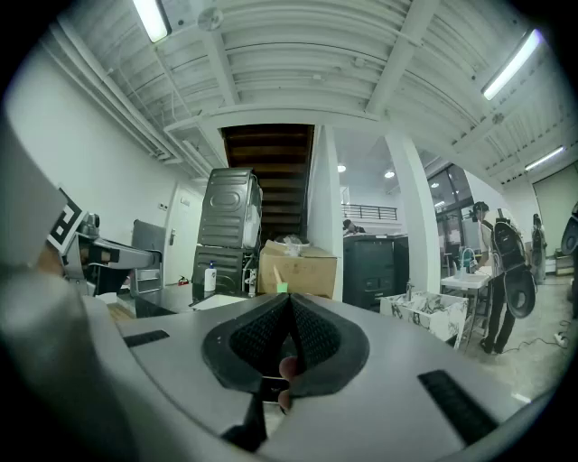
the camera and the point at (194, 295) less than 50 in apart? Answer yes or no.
yes

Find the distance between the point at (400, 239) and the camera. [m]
1.38 m

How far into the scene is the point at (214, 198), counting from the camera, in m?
1.28 m

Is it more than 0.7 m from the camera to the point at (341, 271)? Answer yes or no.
yes

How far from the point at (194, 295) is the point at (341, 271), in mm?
1103 mm

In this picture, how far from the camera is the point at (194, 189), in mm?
2923 mm

